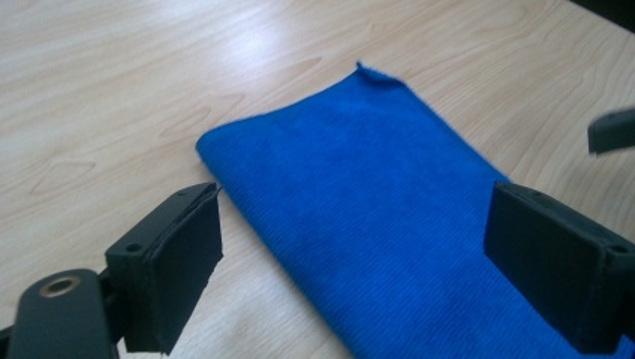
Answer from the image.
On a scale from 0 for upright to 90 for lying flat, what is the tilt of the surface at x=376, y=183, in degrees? ~89°
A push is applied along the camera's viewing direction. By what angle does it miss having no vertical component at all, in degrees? ~57°
